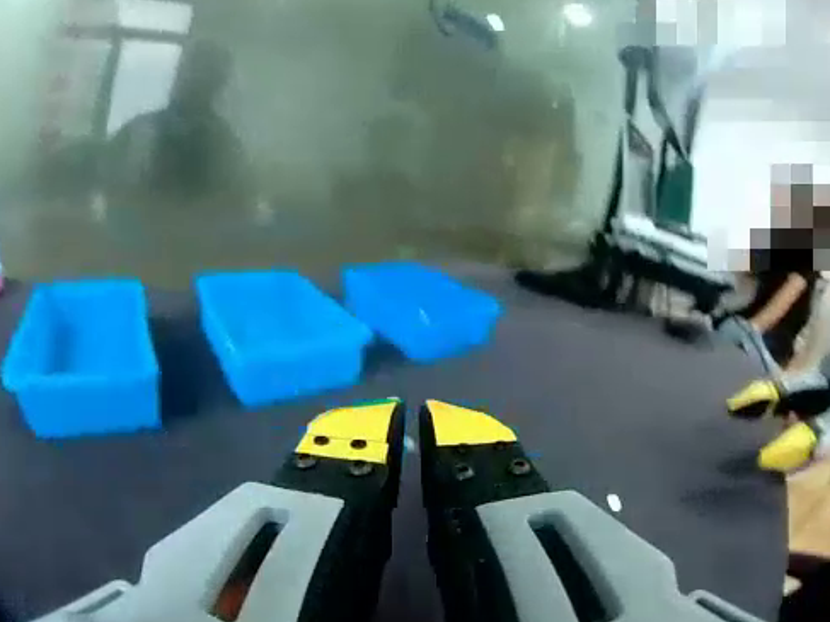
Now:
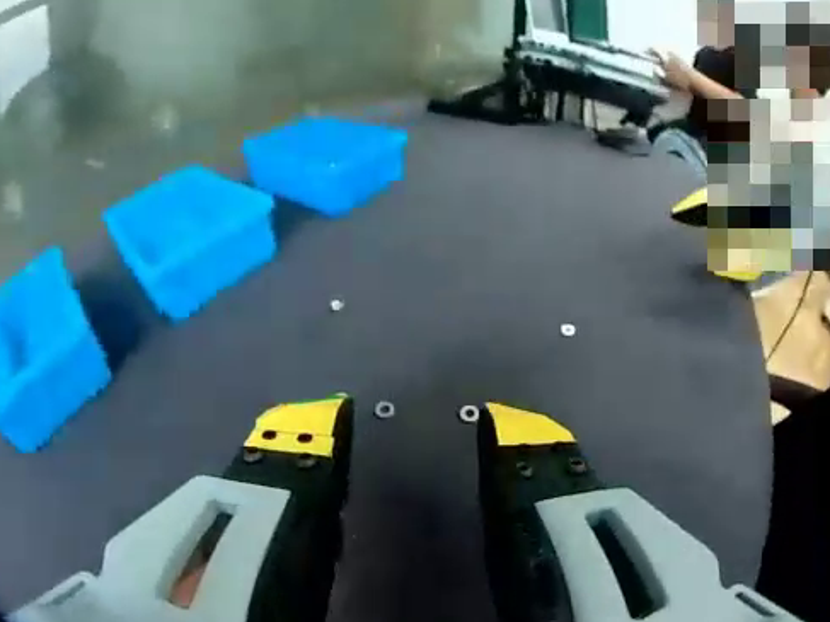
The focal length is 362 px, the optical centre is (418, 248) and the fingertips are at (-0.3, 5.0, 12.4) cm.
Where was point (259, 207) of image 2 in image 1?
[360, 337]
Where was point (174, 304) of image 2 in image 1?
[248, 391]
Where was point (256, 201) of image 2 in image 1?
[357, 331]
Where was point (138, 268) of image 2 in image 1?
[221, 345]
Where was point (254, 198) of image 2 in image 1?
[355, 327]
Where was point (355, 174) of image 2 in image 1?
[444, 327]
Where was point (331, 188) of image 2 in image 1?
[420, 334]
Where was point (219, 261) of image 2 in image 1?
[304, 370]
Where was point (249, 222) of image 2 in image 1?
[342, 346]
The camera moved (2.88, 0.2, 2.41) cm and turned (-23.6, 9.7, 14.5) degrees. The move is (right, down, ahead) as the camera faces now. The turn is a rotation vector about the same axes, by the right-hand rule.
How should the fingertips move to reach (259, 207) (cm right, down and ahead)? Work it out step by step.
Match in image 1: (360, 337)
Lens distortion: too large to triangulate
Depth ~ 26.0 cm
Right of the camera ~ -12.3 cm
Down from the camera ~ -3.2 cm
From the fingertips = (right, down, depth) - fingertips = (-12.3, -3.2, 26.0) - (-0.3, 5.0, 12.4) = (-12.0, -8.2, 13.6) cm
Between the fingers? no
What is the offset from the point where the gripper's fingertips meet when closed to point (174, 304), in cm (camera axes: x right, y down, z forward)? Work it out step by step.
Match in image 1: (248, 391)
Lens distortion: too large to triangulate
Depth ~ 21.6 cm
Right of the camera ~ -17.6 cm
Down from the camera ~ 4.0 cm
From the fingertips = (right, down, depth) - fingertips = (-17.6, 4.0, 21.6) - (-0.3, 5.0, 12.4) = (-17.3, -1.0, 9.2) cm
Between the fingers? no
